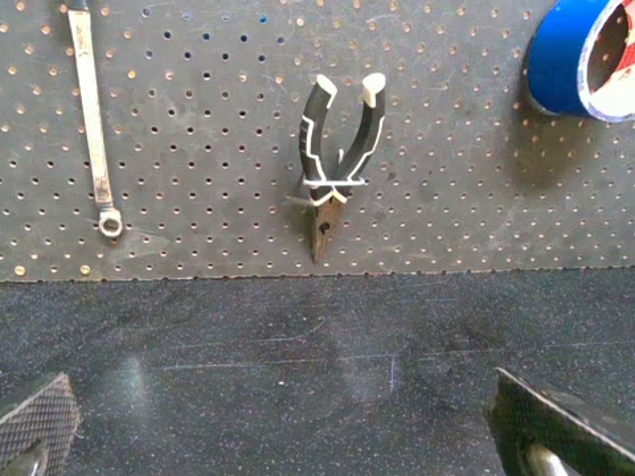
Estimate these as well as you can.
How much distance separates the camera from pixel (216, 384)? -> It's about 27.4 cm away.
From this vantage point, how far off is pixel (303, 422)? -> Estimated at 26.0 cm.
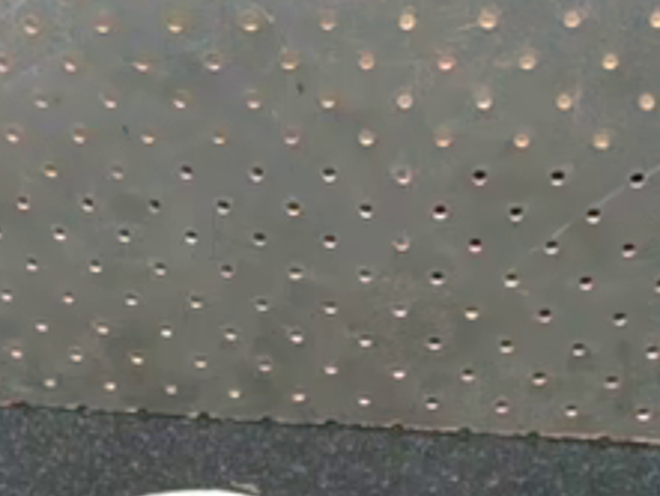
How much distance separates the camera from pixel (616, 22)? -> It's about 31.5 cm away.
From this vantage point, how far off is pixel (1, 267)? -> Estimated at 37.8 cm.
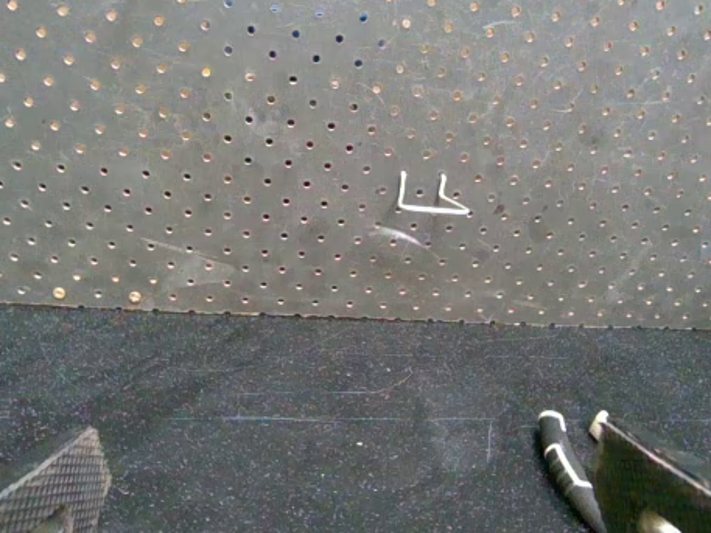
How much distance separates the camera from pixel (419, 479)? -> It's about 27.0 cm away.
From this vantage point, how far off is pixel (324, 285)? -> Estimated at 37.3 cm.
